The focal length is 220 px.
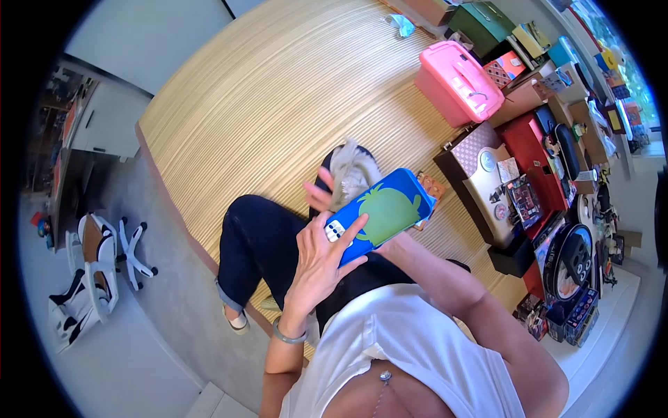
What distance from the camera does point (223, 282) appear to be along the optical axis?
1.845 feet

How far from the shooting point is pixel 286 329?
1.028ft

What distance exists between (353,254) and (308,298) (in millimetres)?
100

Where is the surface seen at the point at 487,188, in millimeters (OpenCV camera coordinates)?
(402, -89, 506)

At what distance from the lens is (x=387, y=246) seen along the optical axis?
347 millimetres

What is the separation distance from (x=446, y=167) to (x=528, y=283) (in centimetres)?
63.6

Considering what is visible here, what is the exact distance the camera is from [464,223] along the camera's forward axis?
0.62 m

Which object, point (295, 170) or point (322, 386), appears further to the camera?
point (295, 170)

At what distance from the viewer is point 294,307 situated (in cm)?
31.2

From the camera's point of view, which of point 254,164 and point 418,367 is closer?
point 418,367

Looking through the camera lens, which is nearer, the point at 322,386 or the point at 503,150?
the point at 322,386

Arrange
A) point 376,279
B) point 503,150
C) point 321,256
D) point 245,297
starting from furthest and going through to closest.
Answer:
point 245,297, point 503,150, point 376,279, point 321,256

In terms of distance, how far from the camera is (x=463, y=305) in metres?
0.32

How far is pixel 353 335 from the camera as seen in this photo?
28.5cm

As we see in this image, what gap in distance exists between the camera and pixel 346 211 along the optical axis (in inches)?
12.89

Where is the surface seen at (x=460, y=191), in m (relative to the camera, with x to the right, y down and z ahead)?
(0.349, -0.087, 0.579)

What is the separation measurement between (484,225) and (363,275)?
438 mm

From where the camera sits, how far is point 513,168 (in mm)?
489

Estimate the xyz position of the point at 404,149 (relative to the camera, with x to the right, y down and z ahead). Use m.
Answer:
(0.172, -0.207, 0.584)

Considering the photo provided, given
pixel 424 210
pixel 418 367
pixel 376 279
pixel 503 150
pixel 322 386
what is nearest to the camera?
pixel 418 367

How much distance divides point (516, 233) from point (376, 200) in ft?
1.74

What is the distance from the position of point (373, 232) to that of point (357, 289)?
0.14 metres

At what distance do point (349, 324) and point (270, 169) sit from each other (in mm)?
481
